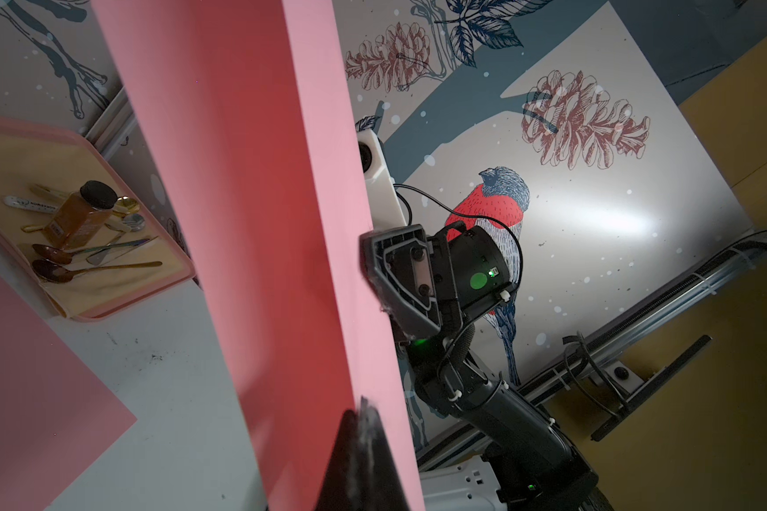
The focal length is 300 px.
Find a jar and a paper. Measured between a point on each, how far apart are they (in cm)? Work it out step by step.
Jar: at (81, 216), depth ≈ 44.0 cm
Paper: at (30, 416), depth ≈ 32.3 cm
Offset across the image ≈ 22.4 cm
Depth offset = 44.0 - 32.3 = 11.7 cm
Distance = √(offset across the image² + depth offset²) = √(22.4² + 11.7²) = 25.3 cm
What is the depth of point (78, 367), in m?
0.385
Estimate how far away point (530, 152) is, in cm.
59.0
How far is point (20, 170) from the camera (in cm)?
48.1
